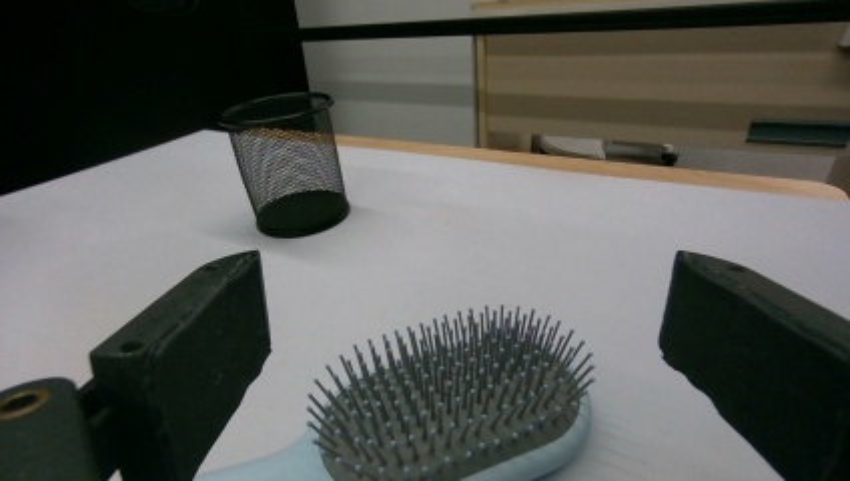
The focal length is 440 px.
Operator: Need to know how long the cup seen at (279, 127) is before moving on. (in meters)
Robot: 0.12
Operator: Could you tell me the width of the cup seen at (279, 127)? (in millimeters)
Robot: 75
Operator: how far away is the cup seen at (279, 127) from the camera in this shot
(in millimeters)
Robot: 317
